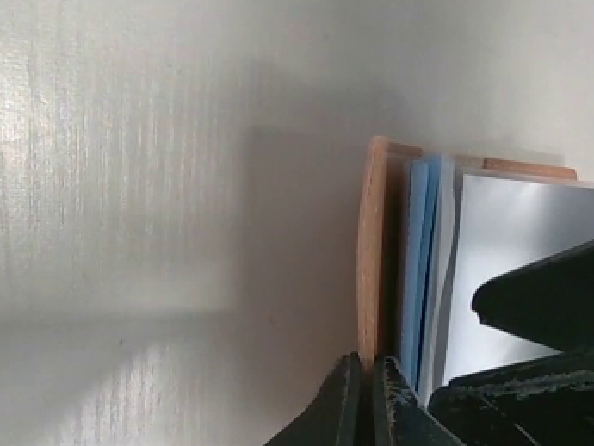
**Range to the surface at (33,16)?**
14.0 cm.

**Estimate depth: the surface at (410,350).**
14.3 cm.

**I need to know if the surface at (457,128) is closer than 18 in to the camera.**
Yes.

